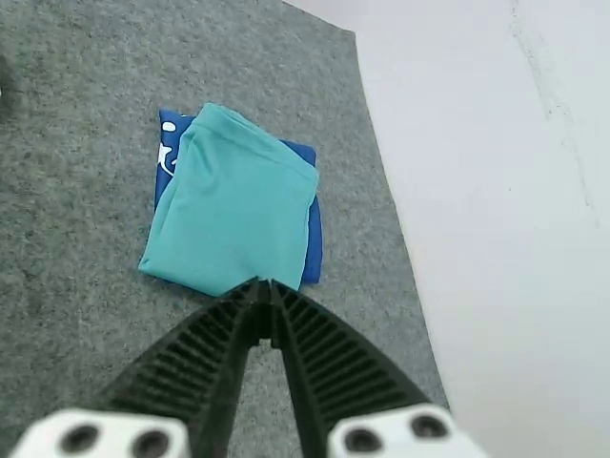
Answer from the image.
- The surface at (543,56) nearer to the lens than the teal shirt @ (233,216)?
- No
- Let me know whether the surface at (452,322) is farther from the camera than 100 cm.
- No
